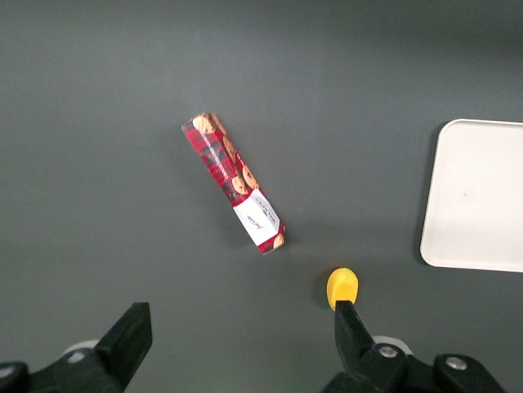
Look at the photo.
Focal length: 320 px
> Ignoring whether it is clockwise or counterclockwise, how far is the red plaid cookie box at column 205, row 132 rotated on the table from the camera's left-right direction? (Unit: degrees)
approx. 59°
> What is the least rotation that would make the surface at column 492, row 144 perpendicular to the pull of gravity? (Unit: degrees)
approx. 1°
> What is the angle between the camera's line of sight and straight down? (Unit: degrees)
approx. 10°
